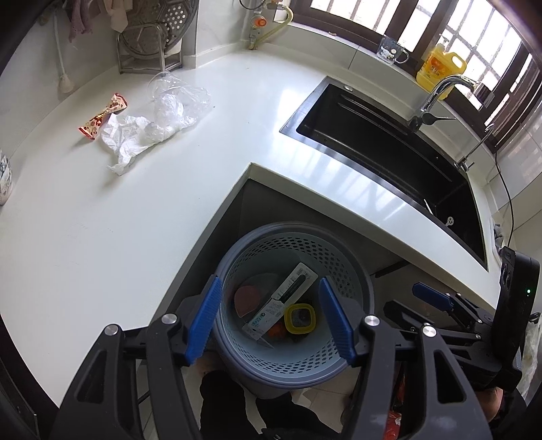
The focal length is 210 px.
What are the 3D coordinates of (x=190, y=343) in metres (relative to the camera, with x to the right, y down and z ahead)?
(-0.031, 0.046, 0.067)

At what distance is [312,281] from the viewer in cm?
44.7

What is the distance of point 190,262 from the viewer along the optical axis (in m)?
0.235

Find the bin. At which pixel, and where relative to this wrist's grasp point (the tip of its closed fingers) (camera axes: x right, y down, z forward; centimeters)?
(352, 271), offset (14.8, 4.5, 21.7)

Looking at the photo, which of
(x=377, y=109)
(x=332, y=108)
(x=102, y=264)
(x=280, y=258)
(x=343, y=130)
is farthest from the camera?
(x=343, y=130)

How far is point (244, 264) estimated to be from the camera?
0.385 meters

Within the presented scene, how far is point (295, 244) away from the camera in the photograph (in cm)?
39.1

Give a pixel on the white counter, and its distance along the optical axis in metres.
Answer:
(136, 220), 0.221 metres

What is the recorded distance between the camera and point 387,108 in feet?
1.811

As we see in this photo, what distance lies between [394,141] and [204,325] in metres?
0.753

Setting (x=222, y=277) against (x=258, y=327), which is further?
(x=258, y=327)

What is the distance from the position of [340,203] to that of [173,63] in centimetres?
57.2

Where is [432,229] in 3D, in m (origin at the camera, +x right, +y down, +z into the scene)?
(0.326, 0.006, 0.324)

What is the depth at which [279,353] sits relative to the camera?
38.4cm

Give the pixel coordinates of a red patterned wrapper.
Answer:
[102, 117]

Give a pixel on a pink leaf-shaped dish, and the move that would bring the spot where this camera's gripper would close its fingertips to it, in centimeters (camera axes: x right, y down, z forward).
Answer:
(247, 298), offset (-5.8, 14.1, 35.5)

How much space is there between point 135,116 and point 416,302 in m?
0.810

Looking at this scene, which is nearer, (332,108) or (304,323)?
(304,323)

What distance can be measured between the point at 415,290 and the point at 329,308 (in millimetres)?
184

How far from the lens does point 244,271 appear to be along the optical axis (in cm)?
43.4

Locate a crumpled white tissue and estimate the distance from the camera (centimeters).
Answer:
[129,137], 25.2 centimeters

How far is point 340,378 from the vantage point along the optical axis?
2.787 feet

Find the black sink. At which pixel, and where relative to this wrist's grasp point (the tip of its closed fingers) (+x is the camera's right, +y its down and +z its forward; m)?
[390, 149], offset (0.421, -0.308, 0.478)
